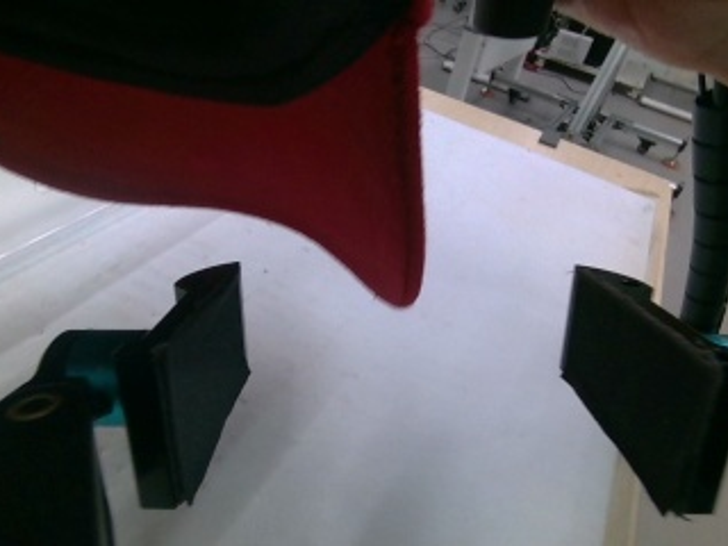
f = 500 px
the camera and the surface at (522, 422) less than 11cm apart? (yes/no)
No.
Which one is farther, camera-wise: the surface at (431, 499) or the surface at (624, 362)?
The surface at (431, 499).
The surface at (510, 485) vs the surface at (340, 315): is the first one nearer the camera? (yes/no)
Yes.
How far is the surface at (371, 394) from where the picture was taken? I need it in cm. Round it.
Roughly 23cm.
Depth to the surface at (317, 415), please. I need it in cm. Round it.
Roughly 22cm.
